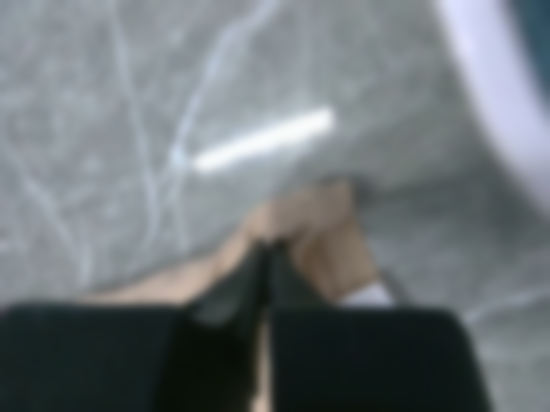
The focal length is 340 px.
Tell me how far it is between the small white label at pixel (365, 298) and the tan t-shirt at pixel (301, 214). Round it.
2 inches
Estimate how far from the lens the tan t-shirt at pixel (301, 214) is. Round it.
6 inches
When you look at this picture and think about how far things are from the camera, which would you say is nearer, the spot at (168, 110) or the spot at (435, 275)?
the spot at (435, 275)
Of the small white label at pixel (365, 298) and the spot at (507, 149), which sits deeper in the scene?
the small white label at pixel (365, 298)
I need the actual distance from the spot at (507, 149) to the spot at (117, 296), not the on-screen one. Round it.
11 inches
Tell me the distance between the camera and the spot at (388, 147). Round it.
6 inches
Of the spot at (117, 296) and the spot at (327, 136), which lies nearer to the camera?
the spot at (327, 136)
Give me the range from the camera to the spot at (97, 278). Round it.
11 inches
